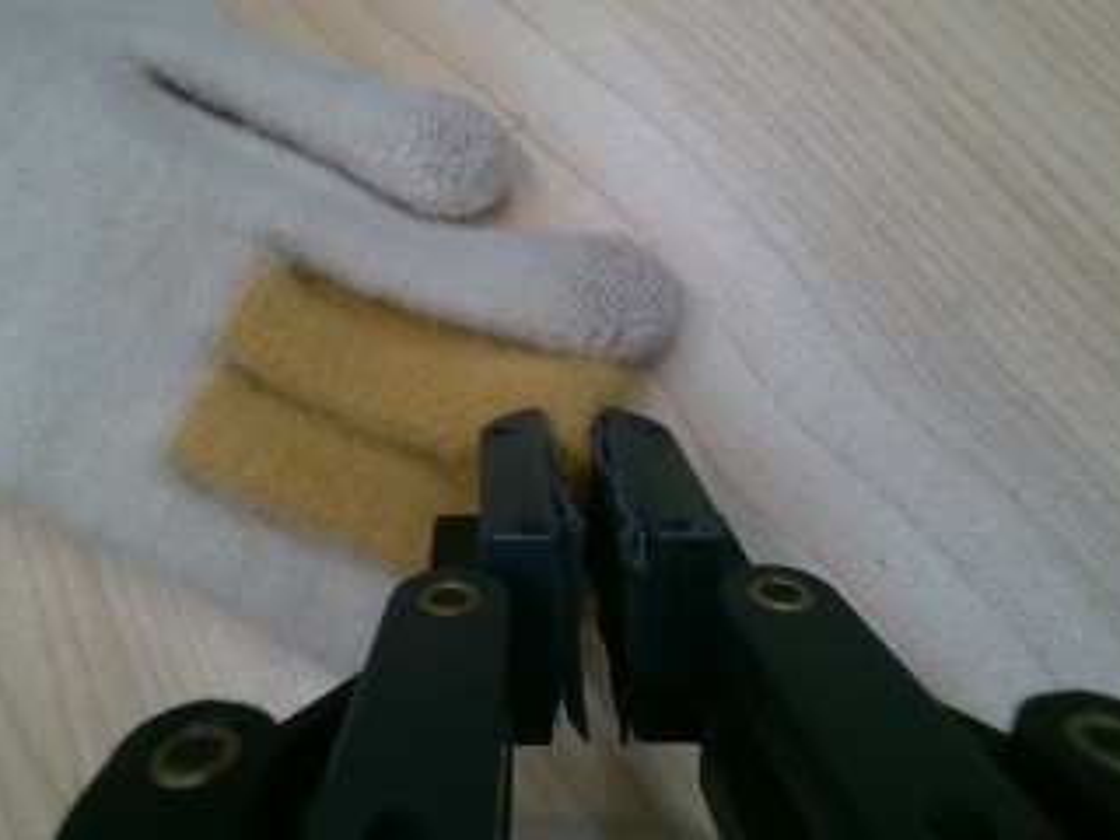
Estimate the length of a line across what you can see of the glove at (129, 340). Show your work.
Real size ≈ 7.4 cm
Edges: (43, 509), (280, 49)
Size in the image = sqrt((280 - 43)^2 + (509 - 49)^2) = 517 px
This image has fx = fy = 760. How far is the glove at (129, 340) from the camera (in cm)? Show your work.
Distance from the camera = focal length * real size / size in the image = 760 * 7.4 / 517 = 10.9 cm
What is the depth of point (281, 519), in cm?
9.5
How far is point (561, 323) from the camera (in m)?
0.095
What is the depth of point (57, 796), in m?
0.113
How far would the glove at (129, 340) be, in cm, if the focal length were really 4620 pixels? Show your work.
Distance from the camera = focal length * real size / size in the image = 4620 * 7.4 / 517 = 66.1 cm
